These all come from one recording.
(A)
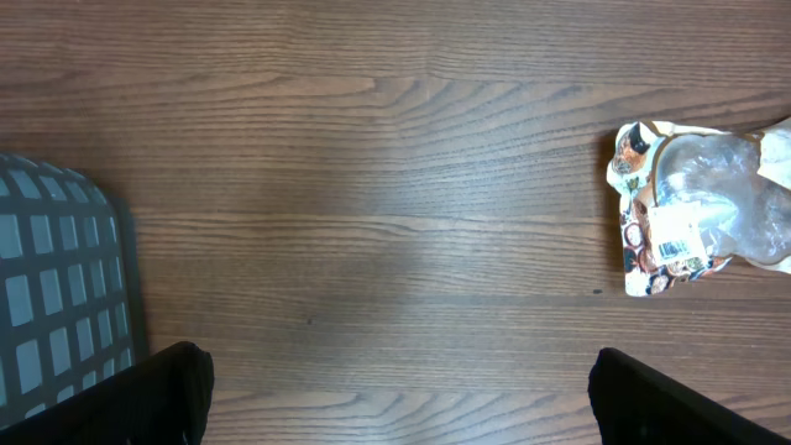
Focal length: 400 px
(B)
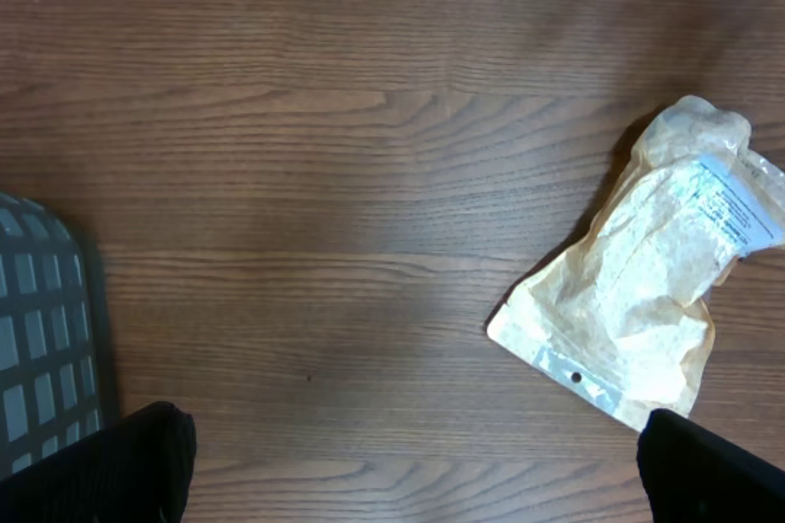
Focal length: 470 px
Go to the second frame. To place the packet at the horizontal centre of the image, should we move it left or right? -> Left
